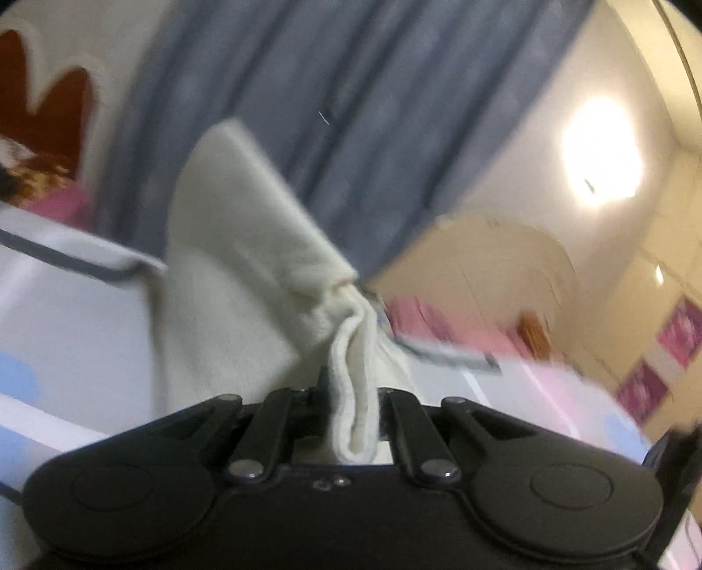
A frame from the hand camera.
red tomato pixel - Red tomato not visible.
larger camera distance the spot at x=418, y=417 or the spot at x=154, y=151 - The spot at x=154, y=151.
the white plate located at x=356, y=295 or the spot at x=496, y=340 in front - Not in the image.
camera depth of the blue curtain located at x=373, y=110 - 39.3 inches.
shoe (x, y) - Not in this picture.
